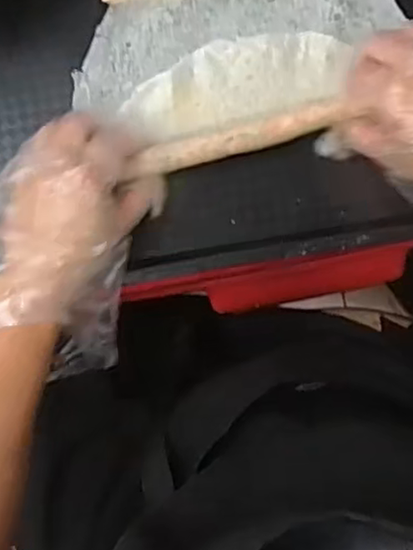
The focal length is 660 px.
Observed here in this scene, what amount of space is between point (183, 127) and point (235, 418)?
0.204 m

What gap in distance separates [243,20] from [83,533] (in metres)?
0.380

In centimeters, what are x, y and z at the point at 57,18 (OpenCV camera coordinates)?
(-10.4, -17.8, 46.3)

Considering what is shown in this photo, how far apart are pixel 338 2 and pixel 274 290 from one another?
0.227 meters

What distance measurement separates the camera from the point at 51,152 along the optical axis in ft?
1.273

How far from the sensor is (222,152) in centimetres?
44.1

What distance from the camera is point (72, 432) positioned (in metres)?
0.480

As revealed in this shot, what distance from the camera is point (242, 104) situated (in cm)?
45.8

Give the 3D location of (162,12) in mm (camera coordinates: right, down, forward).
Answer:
(-31, -181, 460)

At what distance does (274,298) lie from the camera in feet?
1.850

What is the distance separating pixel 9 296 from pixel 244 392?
150mm

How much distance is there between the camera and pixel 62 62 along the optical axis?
470 millimetres

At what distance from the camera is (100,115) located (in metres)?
0.462

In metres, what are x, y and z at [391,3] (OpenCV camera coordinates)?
(0.126, -0.184, 0.458)

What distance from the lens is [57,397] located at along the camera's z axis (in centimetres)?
47.8

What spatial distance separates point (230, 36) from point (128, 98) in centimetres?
8.3

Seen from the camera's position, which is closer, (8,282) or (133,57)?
(8,282)

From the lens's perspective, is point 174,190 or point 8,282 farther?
point 174,190

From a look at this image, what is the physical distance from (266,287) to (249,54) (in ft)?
0.640

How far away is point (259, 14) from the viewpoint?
0.462 m

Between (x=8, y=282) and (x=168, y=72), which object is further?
(x=168, y=72)
